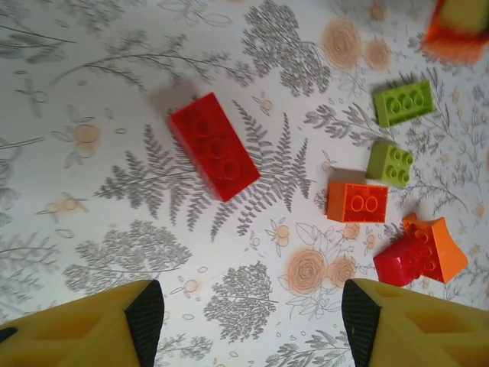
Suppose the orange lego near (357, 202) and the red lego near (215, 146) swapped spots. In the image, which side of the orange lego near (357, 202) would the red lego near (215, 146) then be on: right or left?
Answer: right
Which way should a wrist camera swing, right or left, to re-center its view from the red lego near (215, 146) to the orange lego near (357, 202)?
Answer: right
